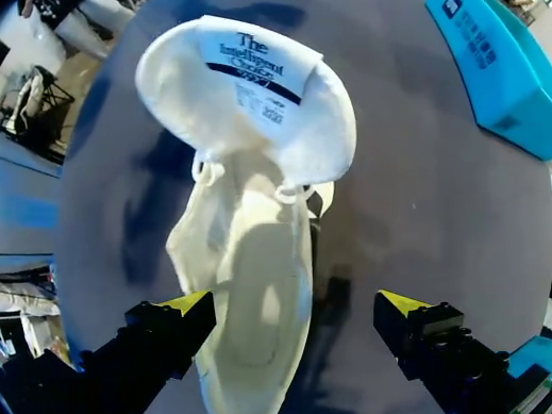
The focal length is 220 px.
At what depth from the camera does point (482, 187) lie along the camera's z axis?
0.679 ft

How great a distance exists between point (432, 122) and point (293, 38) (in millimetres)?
217

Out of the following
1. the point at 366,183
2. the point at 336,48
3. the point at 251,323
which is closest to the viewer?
the point at 251,323

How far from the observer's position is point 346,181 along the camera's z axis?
0.21 metres

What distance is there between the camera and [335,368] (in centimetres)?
18.8

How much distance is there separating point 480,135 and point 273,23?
1.149 ft

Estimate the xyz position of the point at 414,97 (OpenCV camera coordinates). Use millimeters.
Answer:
(176, -146, 226)

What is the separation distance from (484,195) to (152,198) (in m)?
0.42

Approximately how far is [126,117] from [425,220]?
15.39 inches

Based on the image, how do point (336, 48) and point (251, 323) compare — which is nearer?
point (251, 323)

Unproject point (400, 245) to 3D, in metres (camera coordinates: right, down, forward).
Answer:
(0.128, 0.039, 0.203)

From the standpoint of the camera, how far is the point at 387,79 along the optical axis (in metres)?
0.23

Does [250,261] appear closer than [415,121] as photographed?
Yes

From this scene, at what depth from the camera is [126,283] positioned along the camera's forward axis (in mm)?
205

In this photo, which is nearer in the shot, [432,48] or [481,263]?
[481,263]

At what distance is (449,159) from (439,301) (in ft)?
0.58

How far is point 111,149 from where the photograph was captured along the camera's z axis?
22.8 centimetres

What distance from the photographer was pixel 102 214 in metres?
0.22

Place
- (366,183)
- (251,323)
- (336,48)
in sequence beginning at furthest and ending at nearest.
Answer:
(336,48) > (366,183) > (251,323)

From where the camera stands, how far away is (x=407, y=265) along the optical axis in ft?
0.66

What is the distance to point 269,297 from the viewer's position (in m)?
0.19

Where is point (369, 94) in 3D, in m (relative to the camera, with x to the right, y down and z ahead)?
(0.109, -0.137, 0.227)

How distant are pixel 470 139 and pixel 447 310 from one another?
0.29 meters
